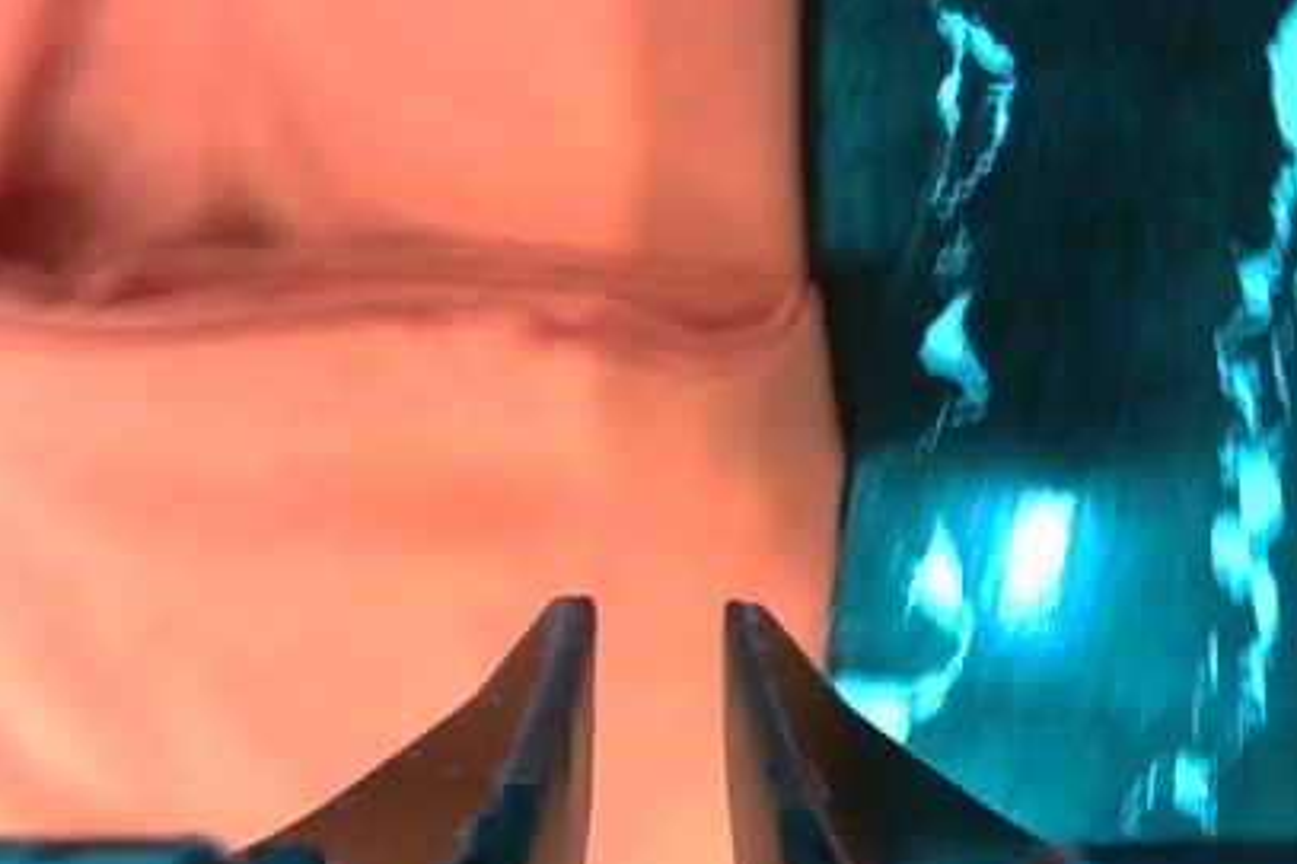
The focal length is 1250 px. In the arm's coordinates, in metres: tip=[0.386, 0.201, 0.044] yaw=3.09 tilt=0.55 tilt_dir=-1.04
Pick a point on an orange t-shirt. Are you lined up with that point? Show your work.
Orange t-shirt: pixel (221, 247)
Spot straight below the gripper: (710, 544)
Error right in the image ≈ -0.072 m
Error up in the image ≈ 0.035 m
Image right, in the arm's axes = (cos(yaw), sin(yaw)) = (cos(3.09), sin(3.09)) = (-0.999, 0.052)
Image up, in the arm's axes = (-sin(yaw), cos(yaw)) = (-0.052, -0.999)
Move = error right × image right + error up × image up = -0.072 × (-0.999, 0.052) + 0.035 × (-0.052, -0.999) = (0.070, -0.039) m
New position = tip + move = (0.386, 0.201) + (0.070, -0.039) = (0.456, 0.162) m
Length of the move = √(0.070² + (-0.039)²) = 0.080 m
Lined up (within 0.02 m)? 0.080 ≥ 0.02, so no
